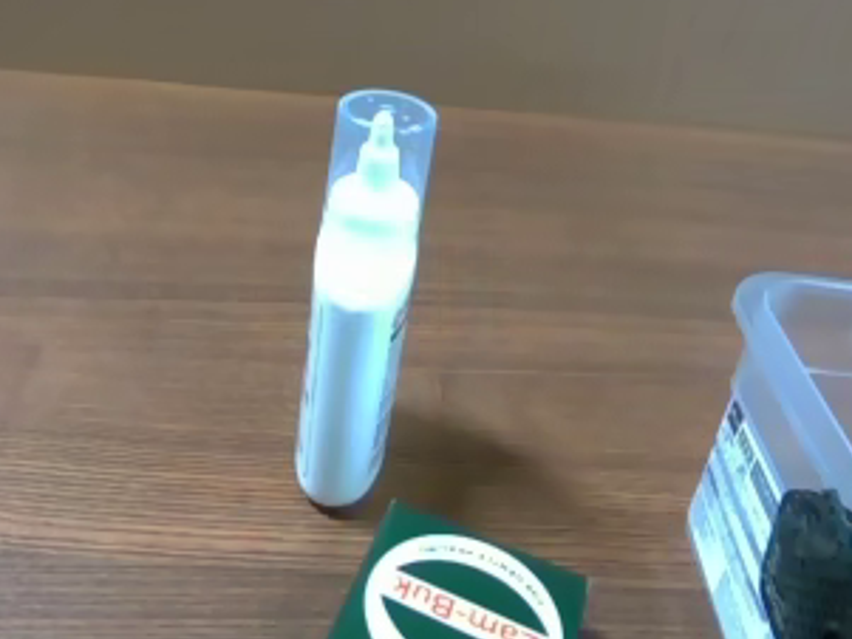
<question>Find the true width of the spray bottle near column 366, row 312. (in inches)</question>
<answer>1.1 in</answer>
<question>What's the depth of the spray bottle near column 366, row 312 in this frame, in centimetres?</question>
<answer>27.1 cm</answer>
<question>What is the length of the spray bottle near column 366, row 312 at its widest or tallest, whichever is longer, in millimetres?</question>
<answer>143 mm</answer>
